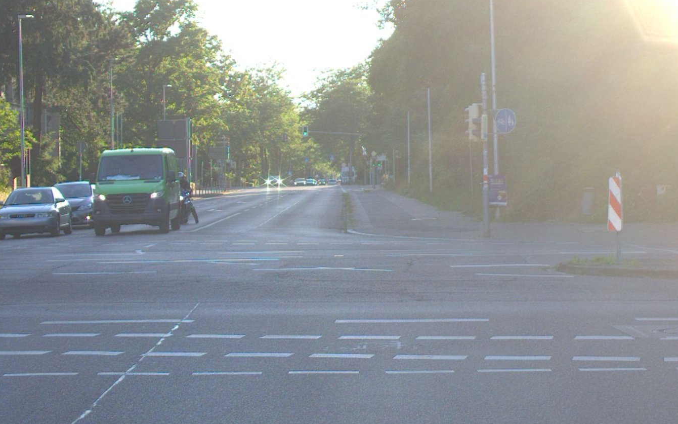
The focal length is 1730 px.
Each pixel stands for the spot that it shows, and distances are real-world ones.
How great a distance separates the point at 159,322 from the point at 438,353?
4.13m

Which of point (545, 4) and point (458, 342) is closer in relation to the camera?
point (458, 342)

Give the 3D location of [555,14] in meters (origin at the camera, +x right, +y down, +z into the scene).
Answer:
(6.84, -6.19, 54.62)

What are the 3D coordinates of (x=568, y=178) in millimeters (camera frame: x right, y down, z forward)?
(6300, -906, 47447)

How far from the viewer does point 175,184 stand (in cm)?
4636

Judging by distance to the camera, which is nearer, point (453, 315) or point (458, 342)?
point (458, 342)

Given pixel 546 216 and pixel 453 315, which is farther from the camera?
pixel 546 216

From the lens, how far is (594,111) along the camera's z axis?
46.7 m

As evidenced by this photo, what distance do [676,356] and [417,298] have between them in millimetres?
6651

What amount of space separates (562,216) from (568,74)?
14.9 ft

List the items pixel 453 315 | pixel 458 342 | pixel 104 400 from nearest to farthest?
1. pixel 104 400
2. pixel 458 342
3. pixel 453 315

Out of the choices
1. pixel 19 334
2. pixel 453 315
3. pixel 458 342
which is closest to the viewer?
pixel 458 342

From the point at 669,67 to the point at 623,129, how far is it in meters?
4.35

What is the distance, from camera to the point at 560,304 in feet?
63.9

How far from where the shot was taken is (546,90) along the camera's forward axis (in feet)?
161

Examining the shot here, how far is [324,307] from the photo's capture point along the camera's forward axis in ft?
63.8

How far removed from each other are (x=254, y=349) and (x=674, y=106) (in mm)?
31663

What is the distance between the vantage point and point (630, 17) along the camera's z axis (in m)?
43.7

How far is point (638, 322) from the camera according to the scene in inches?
672

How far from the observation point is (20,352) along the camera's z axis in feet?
48.9

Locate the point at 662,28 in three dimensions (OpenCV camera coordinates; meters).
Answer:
(8.32, -4.69, 44.46)

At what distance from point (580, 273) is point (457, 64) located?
32987 mm

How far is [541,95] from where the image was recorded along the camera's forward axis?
160ft
